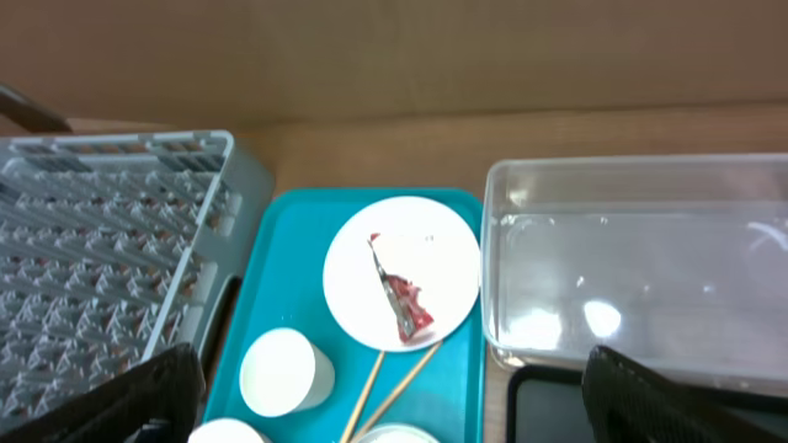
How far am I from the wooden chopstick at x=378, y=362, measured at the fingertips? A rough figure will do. 0.36 m.
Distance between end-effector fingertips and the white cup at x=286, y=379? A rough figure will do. 0.31 m.
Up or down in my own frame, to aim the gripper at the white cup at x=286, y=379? Down.
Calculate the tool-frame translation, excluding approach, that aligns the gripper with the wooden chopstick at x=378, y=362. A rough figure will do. 0.02 m left, 0.25 m down.
